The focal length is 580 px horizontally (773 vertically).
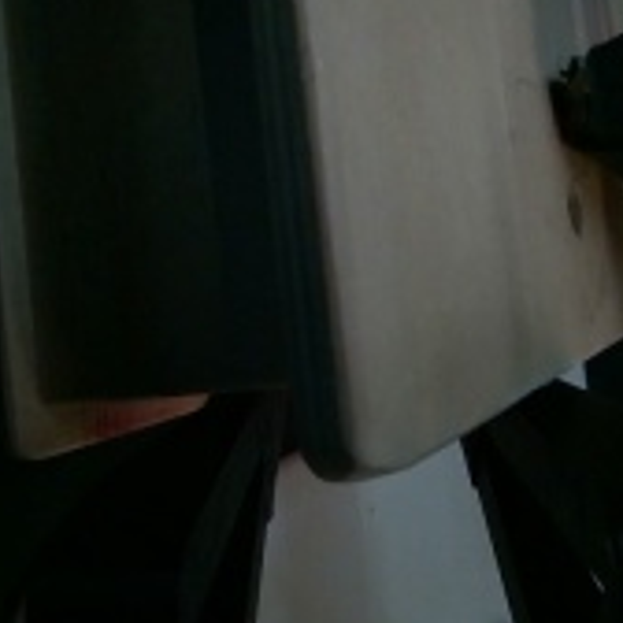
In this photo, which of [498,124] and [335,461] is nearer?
[335,461]

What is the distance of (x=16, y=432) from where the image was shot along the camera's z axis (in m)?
0.107

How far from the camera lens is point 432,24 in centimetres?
8.4

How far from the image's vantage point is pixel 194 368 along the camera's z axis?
0.296ft

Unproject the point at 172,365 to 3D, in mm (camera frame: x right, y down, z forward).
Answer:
(-22, 6, 93)

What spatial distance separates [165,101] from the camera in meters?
0.088

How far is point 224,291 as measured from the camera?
85mm

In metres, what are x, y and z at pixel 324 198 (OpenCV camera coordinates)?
(0.002, -0.010, 0.067)

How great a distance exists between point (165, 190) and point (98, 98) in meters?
0.019

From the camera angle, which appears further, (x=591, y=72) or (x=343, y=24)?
(x=591, y=72)

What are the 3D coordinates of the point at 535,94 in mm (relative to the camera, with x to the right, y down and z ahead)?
(43, -32, 108)

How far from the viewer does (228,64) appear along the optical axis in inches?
3.17

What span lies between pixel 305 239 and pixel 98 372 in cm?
5.1

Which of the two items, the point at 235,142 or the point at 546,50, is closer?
the point at 235,142

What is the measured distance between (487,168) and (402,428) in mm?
39

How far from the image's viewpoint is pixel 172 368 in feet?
0.304

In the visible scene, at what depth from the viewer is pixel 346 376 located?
68 mm

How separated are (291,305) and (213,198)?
0.022m

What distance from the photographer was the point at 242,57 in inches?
3.09

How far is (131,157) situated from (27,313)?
33 mm
